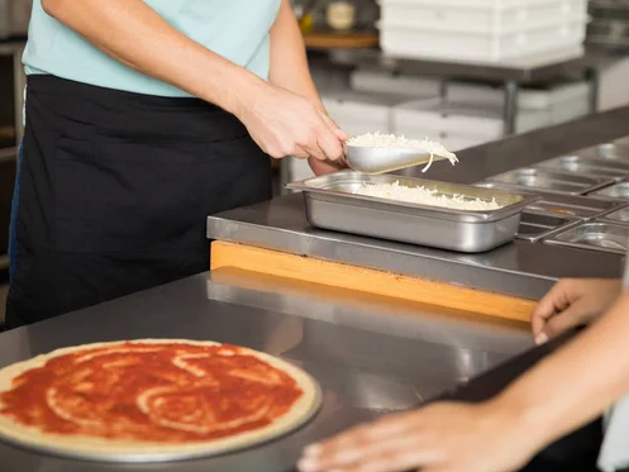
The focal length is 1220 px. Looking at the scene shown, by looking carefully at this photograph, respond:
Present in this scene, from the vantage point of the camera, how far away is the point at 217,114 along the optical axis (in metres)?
2.29

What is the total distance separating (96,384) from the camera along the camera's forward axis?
141 cm

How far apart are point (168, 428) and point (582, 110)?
11.3ft

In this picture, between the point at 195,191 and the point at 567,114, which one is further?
the point at 567,114

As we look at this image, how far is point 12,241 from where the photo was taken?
91.1 inches

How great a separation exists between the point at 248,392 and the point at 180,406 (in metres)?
0.09

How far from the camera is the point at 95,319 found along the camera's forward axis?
169cm

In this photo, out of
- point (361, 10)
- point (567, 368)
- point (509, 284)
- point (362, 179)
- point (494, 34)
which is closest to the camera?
point (567, 368)

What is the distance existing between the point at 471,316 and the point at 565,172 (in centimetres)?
86

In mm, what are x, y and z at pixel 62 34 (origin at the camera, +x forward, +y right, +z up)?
(2204, -454, 363)

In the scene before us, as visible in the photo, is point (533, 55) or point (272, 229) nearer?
point (272, 229)

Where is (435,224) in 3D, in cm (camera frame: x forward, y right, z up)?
(182, 18, 2)

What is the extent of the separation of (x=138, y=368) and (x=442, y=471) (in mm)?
456

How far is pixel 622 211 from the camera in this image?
84.9 inches

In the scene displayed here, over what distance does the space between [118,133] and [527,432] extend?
4.09ft

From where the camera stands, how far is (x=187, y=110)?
88.9 inches

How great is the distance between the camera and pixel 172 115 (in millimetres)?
2244

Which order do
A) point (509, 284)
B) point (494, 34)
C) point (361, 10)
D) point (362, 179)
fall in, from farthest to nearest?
point (361, 10)
point (494, 34)
point (362, 179)
point (509, 284)

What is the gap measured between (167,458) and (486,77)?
10.2 feet

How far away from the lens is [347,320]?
5.62ft

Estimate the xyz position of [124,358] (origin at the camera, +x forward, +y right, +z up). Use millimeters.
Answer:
(1498, -233, -150)

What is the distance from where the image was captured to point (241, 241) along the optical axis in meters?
1.99

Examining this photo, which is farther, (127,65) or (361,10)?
(361,10)
